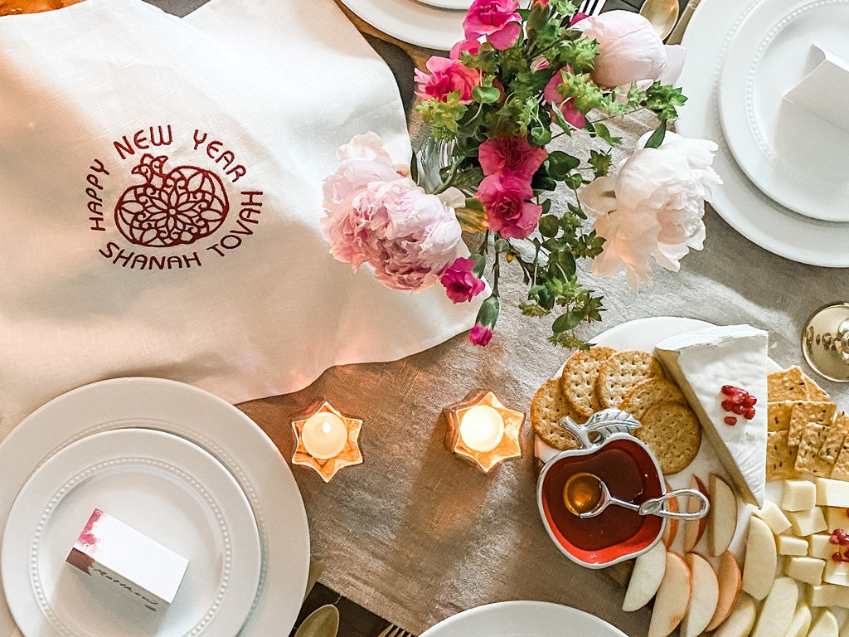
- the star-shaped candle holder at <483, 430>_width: 7cm
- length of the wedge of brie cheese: 15cm
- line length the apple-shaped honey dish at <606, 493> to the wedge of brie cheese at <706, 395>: 11cm
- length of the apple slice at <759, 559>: 7cm
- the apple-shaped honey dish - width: 12cm
